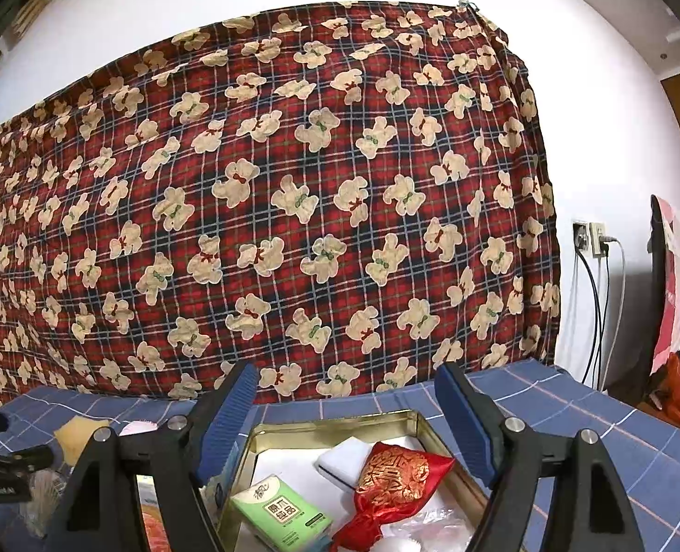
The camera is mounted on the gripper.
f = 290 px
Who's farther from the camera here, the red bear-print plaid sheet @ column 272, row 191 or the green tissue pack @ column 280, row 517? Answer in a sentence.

In this photo, of the red bear-print plaid sheet @ column 272, row 191 and the green tissue pack @ column 280, row 517, the more distant one is the red bear-print plaid sheet.

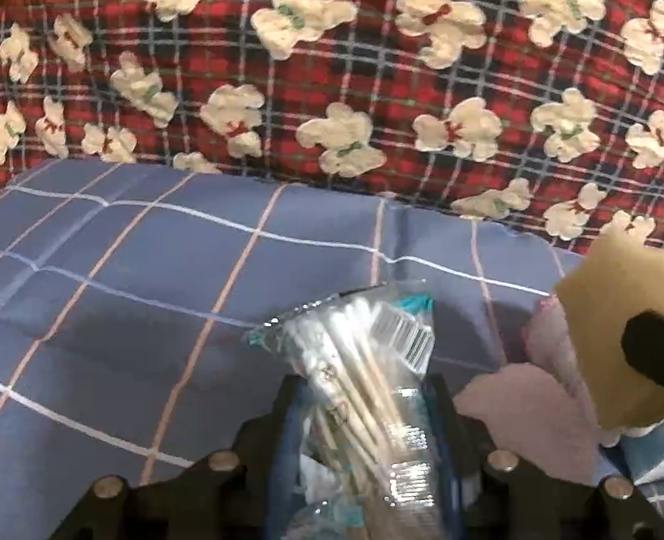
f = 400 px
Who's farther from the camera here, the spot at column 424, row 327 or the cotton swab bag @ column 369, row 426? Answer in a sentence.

In this photo, of the spot at column 424, row 327 and the cotton swab bag @ column 369, row 426, the more distant one is the spot at column 424, row 327.

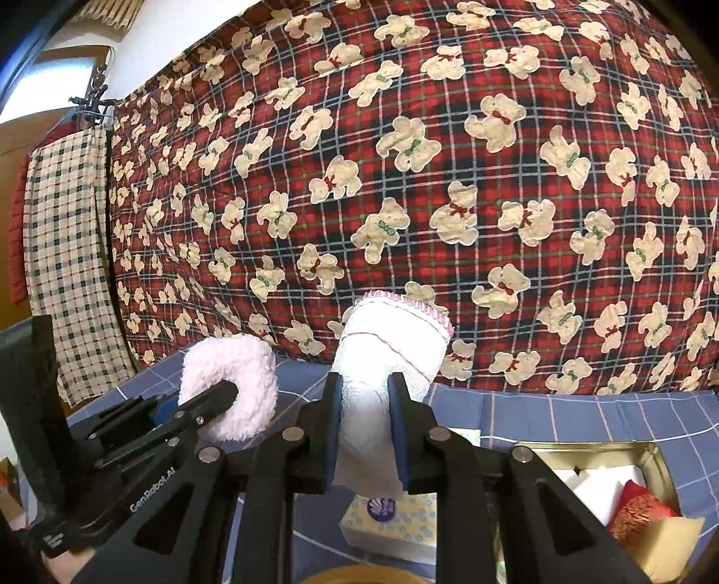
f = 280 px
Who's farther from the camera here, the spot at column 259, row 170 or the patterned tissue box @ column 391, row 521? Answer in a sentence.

In this photo, of the spot at column 259, row 170 and the patterned tissue box @ column 391, row 521, the more distant one is the spot at column 259, row 170.

